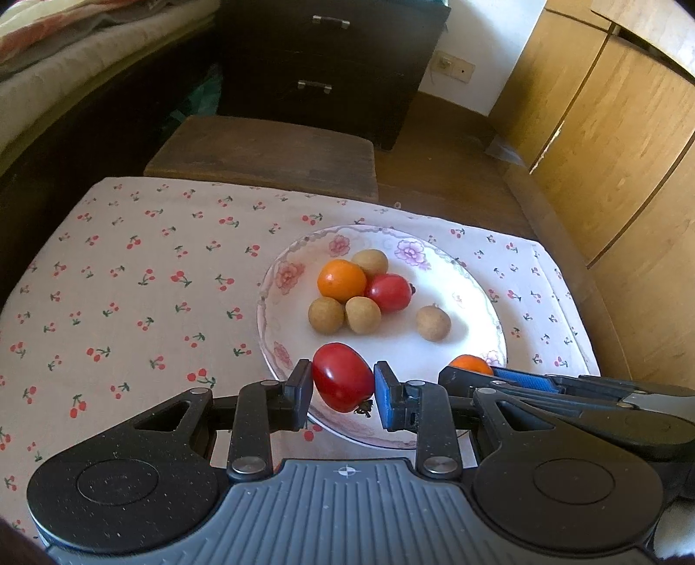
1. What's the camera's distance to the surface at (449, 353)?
~24.3 centimeters.
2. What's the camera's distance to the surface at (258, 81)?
~72.1 centimeters.
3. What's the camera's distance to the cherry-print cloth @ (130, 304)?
~20.8 centimeters.
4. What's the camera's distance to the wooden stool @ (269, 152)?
~36.2 centimeters.
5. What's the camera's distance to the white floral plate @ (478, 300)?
~25.7 centimeters.
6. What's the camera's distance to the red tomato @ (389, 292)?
~23.8 centimeters.
